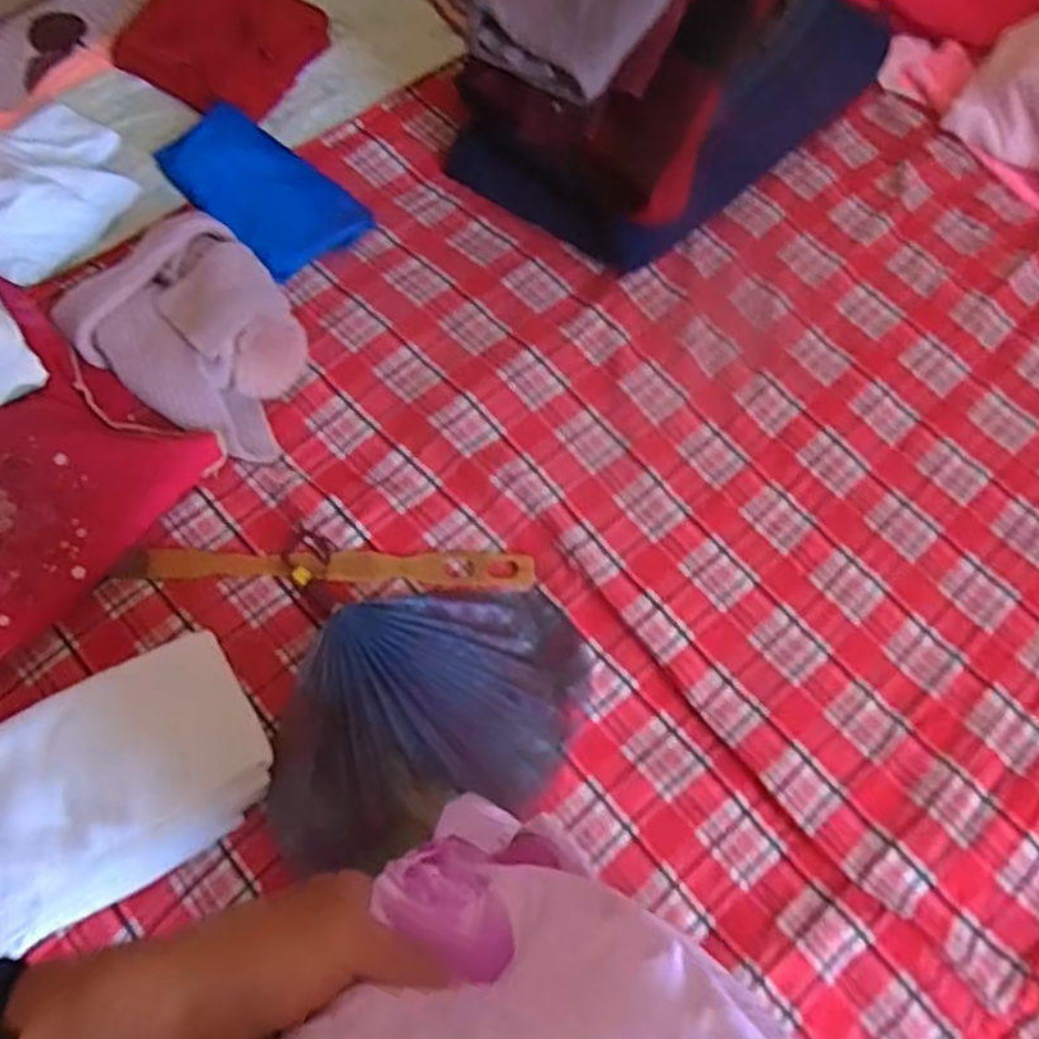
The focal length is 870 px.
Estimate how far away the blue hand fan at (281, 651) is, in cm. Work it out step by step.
Edge pixels: (241, 467), (241, 901)
True span ≈ 44.4 cm
Span in the image = 901 - 467 = 434 px
Distance from the camera = focal length × true span / span in the image = 870 × 44.4 / 434 = 89.0 cm
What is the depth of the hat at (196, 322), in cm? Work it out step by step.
Edge pixels: (59, 297), (280, 455)
True span ≈ 33.5 cm
Span in the image = √((280 - 59)² + (455 - 297)²) = 272 px
Distance from the camera = focal length × true span / span in the image = 870 × 33.5 / 272 = 107.2 cm
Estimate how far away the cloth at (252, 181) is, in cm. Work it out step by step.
Edge pixels: (202, 115), (348, 246)
True span ≈ 27.1 cm
Span in the image = √((348 - 202)² + (246 - 115)²) = 196 px
Distance from the camera = focal length × true span / span in the image = 870 × 27.1 / 196 = 120.3 cm
